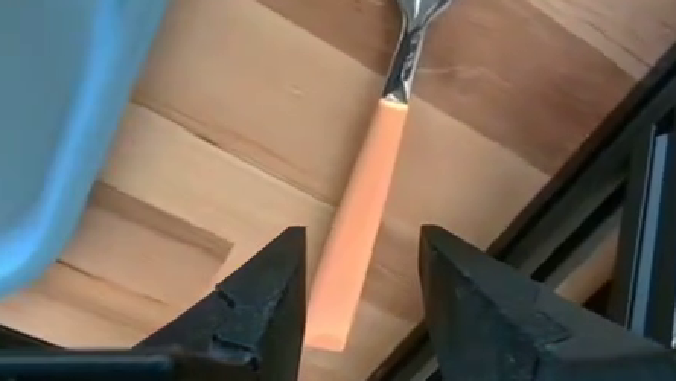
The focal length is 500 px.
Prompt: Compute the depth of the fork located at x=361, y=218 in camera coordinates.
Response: 0.192 meters.

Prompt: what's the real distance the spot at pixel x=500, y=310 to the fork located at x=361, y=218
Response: 0.122 meters.

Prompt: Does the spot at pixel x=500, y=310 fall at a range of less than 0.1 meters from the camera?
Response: Yes.

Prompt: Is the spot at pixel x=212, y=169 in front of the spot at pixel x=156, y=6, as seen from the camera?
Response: No.

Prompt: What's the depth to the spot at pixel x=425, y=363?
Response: 0.225 meters.

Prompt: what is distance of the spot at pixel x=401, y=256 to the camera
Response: 0.210 meters.

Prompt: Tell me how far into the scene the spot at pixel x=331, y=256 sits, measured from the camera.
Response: 0.202 meters.

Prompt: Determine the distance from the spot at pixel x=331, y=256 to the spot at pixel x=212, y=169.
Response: 0.059 meters.

